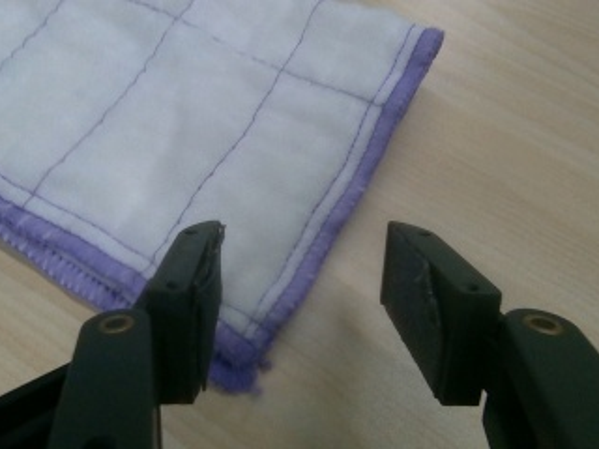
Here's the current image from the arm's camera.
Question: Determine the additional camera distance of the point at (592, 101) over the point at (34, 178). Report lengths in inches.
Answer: Looks like 1.5 inches.

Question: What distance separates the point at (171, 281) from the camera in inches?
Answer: That's 2.7 inches.

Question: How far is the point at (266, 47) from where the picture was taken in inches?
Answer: It's about 6.4 inches away.

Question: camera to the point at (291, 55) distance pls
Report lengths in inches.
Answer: Depth: 6.3 inches.

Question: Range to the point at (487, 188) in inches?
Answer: Roughly 5.9 inches.

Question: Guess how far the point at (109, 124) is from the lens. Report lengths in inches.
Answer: About 5.5 inches from the camera.

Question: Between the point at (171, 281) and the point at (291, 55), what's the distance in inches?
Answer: That's roughly 4.8 inches.

